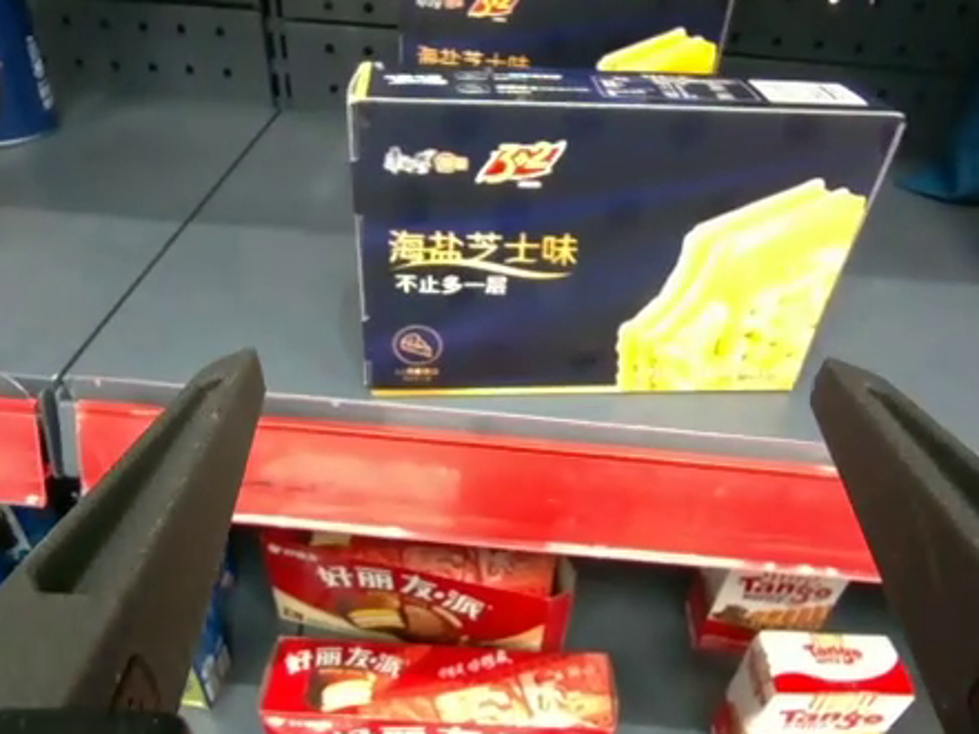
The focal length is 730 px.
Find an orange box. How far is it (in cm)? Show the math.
Position in the image: (378, 588)
Edges: (269, 578), (570, 607)
Span in the image = sqrt((570 - 269)^2 + (607 - 578)^2) = 302 px
True span: about 22.0 cm
Distance from the camera = focal length * true span / span in the image = 730 * 22.0 / 302 = 53.2 cm
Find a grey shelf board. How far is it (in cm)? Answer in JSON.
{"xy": [951, 313], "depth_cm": 29.6}
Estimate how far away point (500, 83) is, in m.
0.20
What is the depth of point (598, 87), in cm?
19.9
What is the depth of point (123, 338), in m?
0.27
